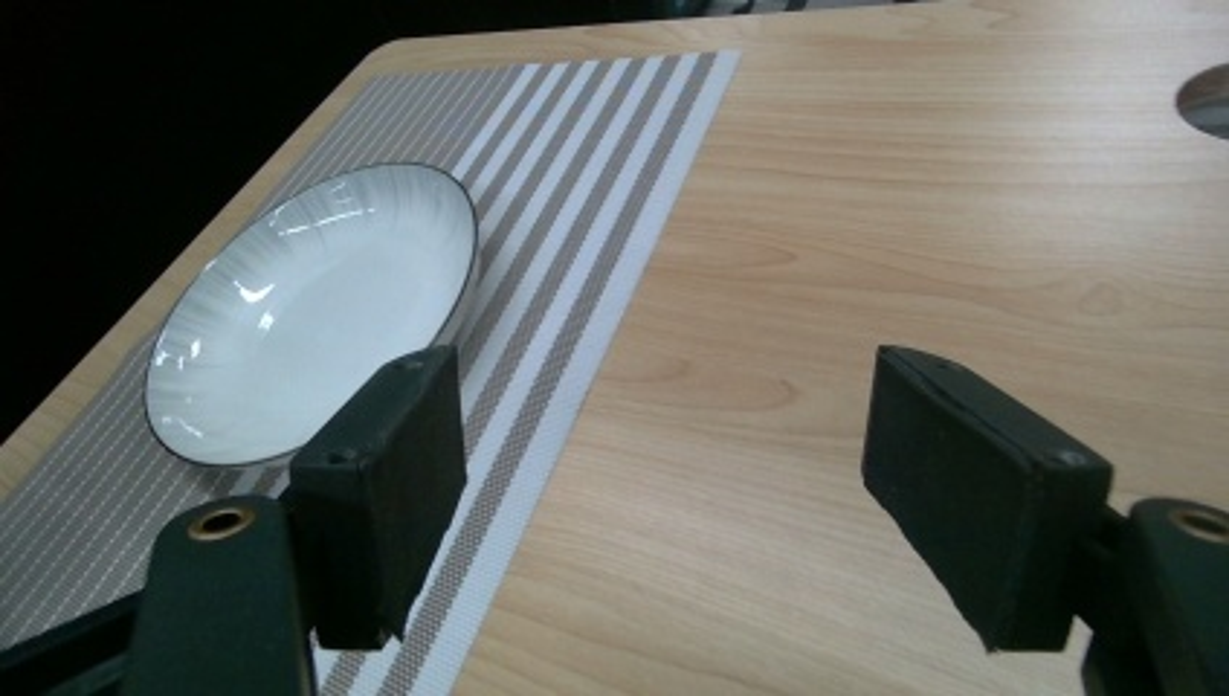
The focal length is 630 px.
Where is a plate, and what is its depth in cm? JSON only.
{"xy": [334, 285], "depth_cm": 34.5}
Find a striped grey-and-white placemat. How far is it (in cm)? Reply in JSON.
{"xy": [566, 137], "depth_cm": 36.1}
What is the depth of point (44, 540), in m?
0.303
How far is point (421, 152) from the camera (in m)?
0.401
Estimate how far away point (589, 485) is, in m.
0.230
